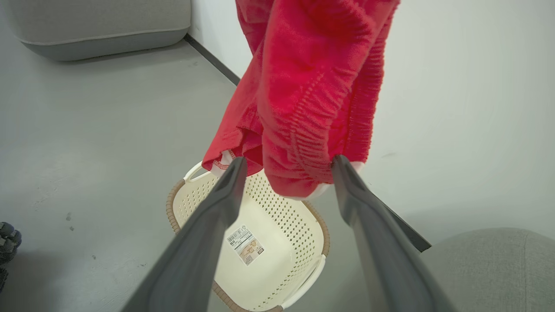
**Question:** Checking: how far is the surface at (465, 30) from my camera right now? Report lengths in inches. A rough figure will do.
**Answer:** 14 inches

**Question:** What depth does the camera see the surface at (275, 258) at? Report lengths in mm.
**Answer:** 499 millimeters

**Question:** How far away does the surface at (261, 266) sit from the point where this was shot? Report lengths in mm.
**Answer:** 480 millimeters

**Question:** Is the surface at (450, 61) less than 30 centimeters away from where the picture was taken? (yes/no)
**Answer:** no

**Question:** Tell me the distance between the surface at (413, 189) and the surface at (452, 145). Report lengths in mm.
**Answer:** 148 millimeters

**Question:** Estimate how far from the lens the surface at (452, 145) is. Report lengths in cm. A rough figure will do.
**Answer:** 43 centimeters

